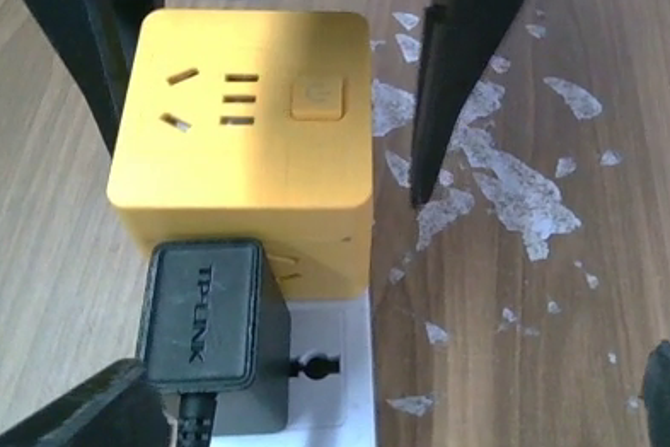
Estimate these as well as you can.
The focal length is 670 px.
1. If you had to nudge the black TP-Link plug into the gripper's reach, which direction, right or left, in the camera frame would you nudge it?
Right.
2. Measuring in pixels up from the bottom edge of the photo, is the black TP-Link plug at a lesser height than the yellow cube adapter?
Yes.
